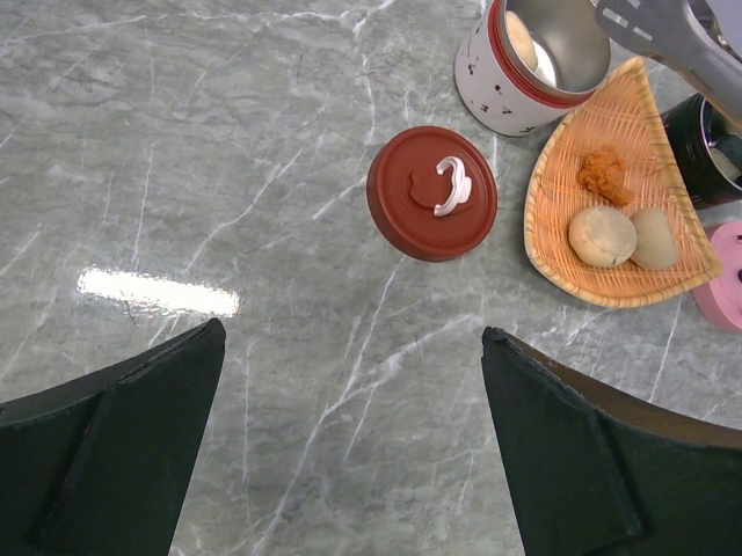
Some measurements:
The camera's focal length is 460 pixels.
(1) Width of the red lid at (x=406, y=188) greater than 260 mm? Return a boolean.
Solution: False
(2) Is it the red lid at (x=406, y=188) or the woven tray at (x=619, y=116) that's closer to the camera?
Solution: The red lid.
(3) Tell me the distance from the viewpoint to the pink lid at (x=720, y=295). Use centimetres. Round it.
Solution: 47 cm.
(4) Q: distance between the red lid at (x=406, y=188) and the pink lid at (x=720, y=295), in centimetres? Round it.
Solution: 36 cm.
